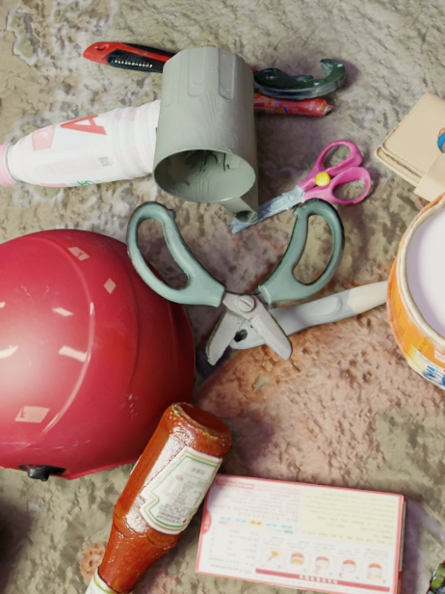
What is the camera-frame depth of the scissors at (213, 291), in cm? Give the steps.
Opposite edges: (127, 253), (343, 253)
Real span parallel to the image plane ≈ 17.2 cm
Span in the image = 343 − 127 = 216 px
Focal length ≈ 880 px
Distance = focal length × real span ÷ span in the image = 880 × 17.2 ÷ 216 = 70.1 cm
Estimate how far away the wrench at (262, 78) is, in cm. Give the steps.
Opposite edges: (84, 58), (347, 78)
Real span parallel to the image plane ≈ 24.8 cm
Span in the image = √((347 − 84)² + (78 − 58)²) = 264 px
Distance = focal length × real span ÷ span in the image = 880 × 24.8 ÷ 264 = 82.7 cm
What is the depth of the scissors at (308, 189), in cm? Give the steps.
Opposite edges: (232, 221), (372, 187)
Real span parallel to the image plane ≈ 12.5 cm
Span in the image = √((372 − 232)² + (221 − 187)²) = 144 px
Distance = focal length × real span ÷ span in the image = 880 × 12.5 ÷ 144 = 76.4 cm
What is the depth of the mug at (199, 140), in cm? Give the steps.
Opposite edges: (200, 47), (206, 202)
Real span parallel to the image plane ≈ 13.2 cm
Span in the image = √((206 − 200)² + (202 − 47)²) = 155 px
Distance = focal length × real span ÷ span in the image = 880 × 13.2 ÷ 155 = 74.9 cm
